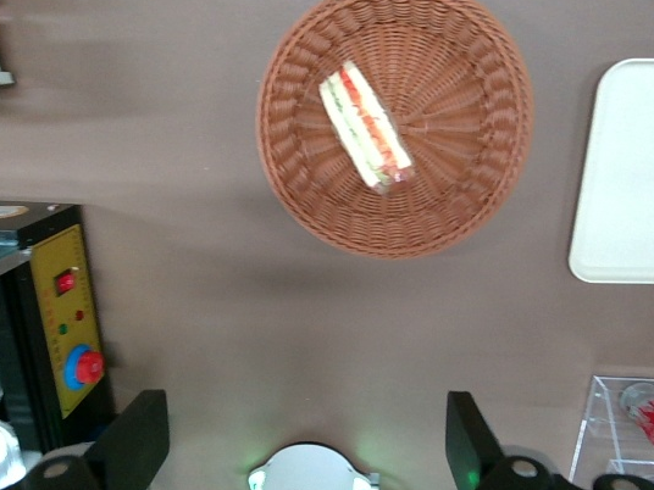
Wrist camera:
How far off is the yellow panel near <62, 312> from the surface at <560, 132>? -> 63.0 centimeters
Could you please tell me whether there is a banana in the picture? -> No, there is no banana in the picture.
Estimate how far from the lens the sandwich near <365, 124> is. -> 46.5 centimeters
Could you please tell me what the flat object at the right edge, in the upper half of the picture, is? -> A white tray.
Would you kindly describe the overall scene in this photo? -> The photo looks down on a plain grey-brown surface with several items spread around its edges. A round woven basket holding a wrapped sandwich is near the top, with a white tray to its right and a black device with a yellow panel on the left. Dark gripper parts reach in at the bottom, and a clear container with something red and white inside is in the lower right corner.
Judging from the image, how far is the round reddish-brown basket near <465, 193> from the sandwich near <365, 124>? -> 16.1 centimeters
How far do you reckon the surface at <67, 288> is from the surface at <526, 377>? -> 61.5 centimeters
